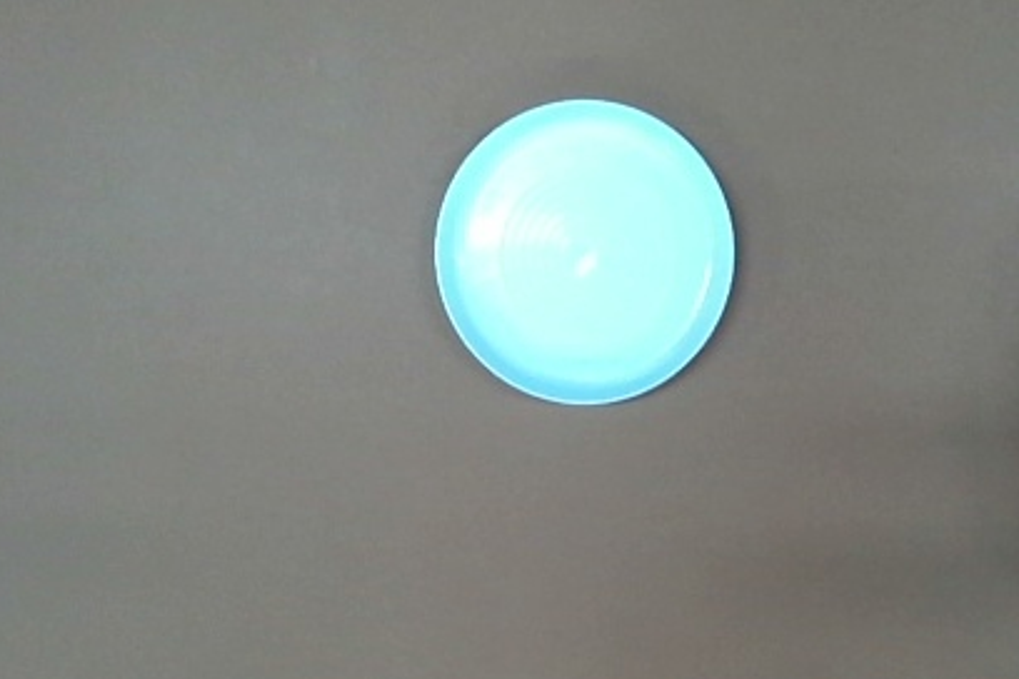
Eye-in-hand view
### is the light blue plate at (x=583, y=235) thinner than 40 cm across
yes

